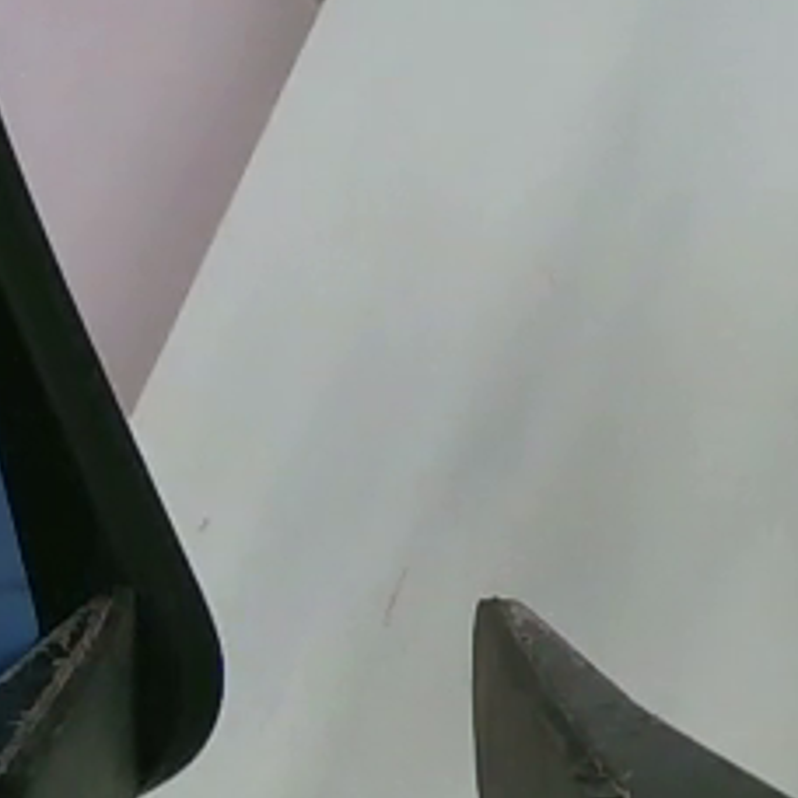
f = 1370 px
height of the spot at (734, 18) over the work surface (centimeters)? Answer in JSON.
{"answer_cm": 0.0}
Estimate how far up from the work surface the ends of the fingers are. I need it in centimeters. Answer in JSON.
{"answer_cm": 26.8}
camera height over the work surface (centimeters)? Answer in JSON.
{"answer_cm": 36.5}
